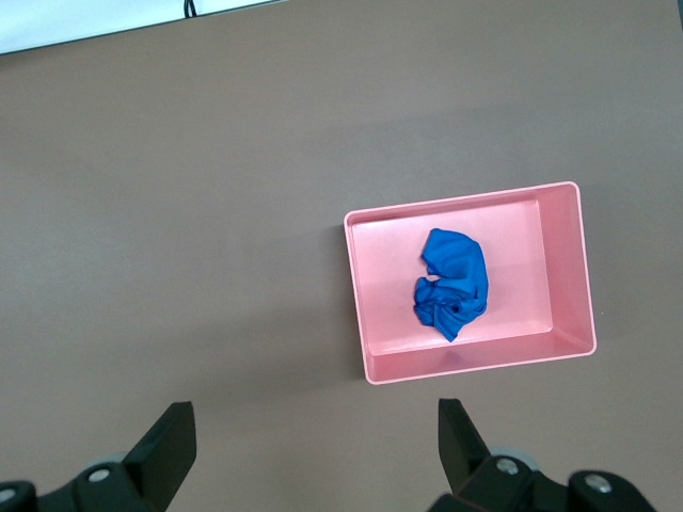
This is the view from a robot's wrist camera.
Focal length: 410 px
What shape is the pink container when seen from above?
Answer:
Rectangular with rounded corners
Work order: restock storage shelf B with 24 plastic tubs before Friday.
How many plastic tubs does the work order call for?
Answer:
24 plastic tubs
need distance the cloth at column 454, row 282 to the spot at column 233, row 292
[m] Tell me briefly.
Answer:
0.348 m
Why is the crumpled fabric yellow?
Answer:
It isn't yellow; it's blue.
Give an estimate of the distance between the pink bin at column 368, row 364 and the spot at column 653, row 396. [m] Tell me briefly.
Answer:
Just about 0.479 m.
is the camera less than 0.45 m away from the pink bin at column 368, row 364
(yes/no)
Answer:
No
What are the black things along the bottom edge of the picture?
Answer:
They look like the robot's gripper fingers or arm parts.
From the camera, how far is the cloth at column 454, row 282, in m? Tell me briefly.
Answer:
I'd estimate 0.618 m.
